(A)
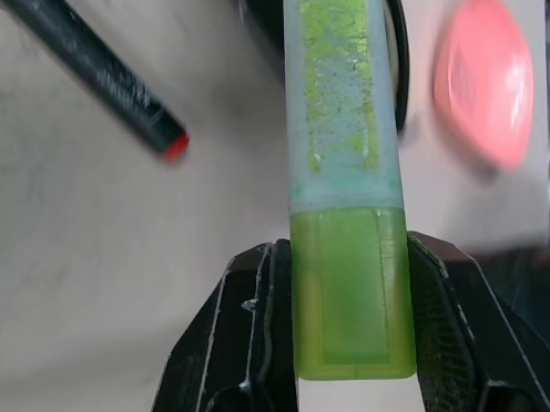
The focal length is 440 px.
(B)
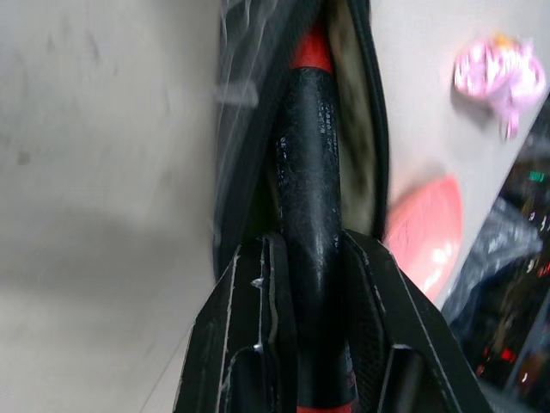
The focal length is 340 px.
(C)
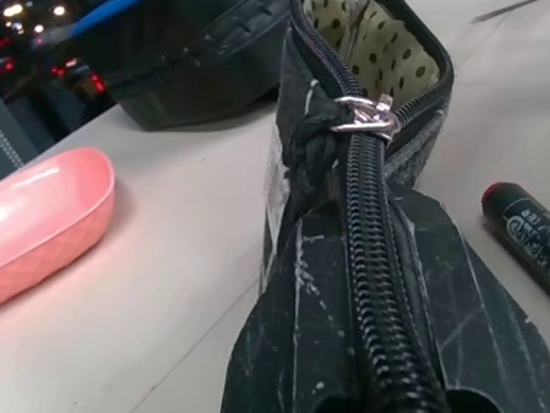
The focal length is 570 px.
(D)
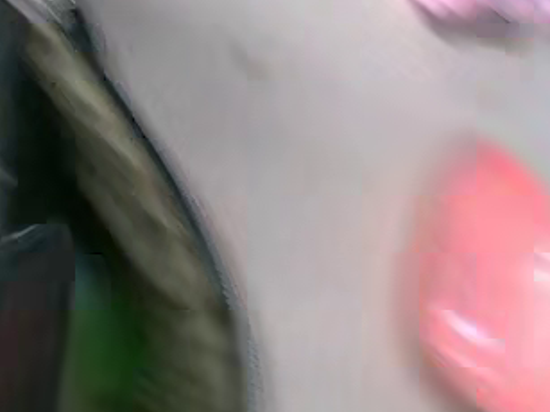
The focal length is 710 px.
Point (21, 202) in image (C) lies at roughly 42.4 centimetres from the camera.
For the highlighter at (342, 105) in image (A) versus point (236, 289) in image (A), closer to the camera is point (236, 289) in image (A).
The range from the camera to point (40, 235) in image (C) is 40.7 centimetres.
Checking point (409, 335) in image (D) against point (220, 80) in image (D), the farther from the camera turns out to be point (409, 335) in image (D).
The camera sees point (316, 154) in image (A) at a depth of 9.3 centimetres.
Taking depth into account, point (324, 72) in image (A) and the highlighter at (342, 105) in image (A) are 0.9 centimetres apart.
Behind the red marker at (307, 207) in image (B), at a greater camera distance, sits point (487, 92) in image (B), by 23.5 centimetres.
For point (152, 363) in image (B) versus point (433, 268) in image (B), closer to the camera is point (152, 363) in image (B).
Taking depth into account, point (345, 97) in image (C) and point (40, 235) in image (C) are 35.8 centimetres apart.
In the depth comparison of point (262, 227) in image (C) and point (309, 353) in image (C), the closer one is point (309, 353) in image (C).
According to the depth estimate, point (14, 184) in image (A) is 16.7 centimetres from the camera.
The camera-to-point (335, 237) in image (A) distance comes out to 8.7 centimetres.
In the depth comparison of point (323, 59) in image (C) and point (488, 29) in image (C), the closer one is point (323, 59) in image (C).
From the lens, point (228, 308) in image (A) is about 7.0 centimetres away.
